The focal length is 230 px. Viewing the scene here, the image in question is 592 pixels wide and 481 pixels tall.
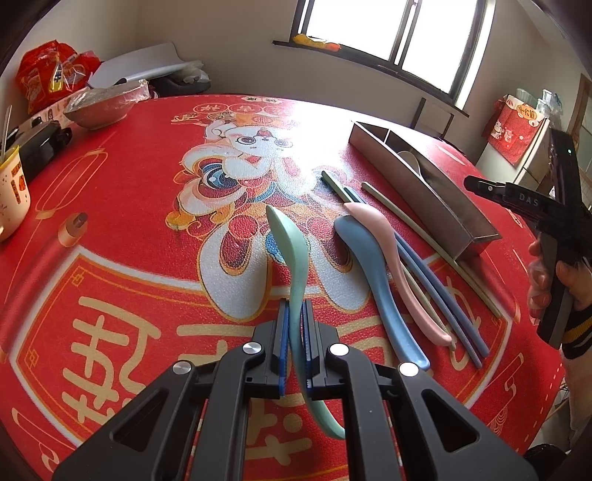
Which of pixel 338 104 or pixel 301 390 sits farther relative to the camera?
pixel 338 104

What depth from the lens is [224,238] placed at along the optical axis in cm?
16.7

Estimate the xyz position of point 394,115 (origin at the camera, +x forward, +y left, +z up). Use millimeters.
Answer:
(1236, -673, 874)

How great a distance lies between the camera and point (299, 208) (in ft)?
0.68

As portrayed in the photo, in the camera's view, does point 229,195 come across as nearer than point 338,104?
Yes

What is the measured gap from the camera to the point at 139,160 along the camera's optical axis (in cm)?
22.0

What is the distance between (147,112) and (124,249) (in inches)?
15.51

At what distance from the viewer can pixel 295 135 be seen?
32.8 centimetres

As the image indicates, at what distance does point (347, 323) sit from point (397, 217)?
0.479 ft

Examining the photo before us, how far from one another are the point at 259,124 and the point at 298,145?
0.09 meters

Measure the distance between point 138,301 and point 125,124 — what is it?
0.39 m

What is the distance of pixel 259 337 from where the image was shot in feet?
0.29

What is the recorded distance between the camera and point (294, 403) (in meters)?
0.10

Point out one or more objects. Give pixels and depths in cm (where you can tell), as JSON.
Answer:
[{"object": "blue spoon", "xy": [374, 274], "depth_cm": 15.8}, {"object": "mug", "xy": [13, 185]}, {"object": "pink spoon", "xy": [389, 255], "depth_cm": 16.4}, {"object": "teal spoon", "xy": [292, 255], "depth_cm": 13.0}, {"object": "pale green chopstick", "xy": [420, 231], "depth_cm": 21.7}, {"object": "bowl", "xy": [98, 107]}]

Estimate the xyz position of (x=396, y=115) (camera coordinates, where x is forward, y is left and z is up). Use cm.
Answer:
(123.9, -68.6, 87.9)

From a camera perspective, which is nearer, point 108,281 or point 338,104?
point 108,281

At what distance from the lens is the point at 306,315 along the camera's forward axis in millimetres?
107

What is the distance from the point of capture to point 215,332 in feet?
0.39
